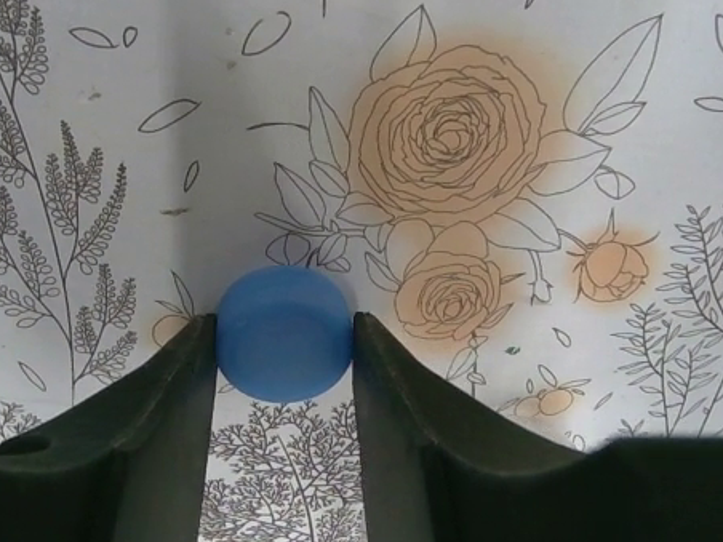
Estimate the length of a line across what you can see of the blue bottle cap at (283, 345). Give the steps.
Real size ~ 3.2 cm
Endpoints: (283, 266), (283, 402)
Size in pixels = 402 - 266 = 136 px
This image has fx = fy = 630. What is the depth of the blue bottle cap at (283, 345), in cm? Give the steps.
Depth = focal length * real size / size in pixels = 630 * 3.2 / 136 = 14.8 cm
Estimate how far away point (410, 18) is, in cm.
11.5
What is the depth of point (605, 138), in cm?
13.1
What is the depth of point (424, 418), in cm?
8.5
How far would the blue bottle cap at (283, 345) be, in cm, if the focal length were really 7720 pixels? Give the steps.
Depth = focal length * real size / size in pixels = 7720 * 3.2 / 136 = 181.6 cm
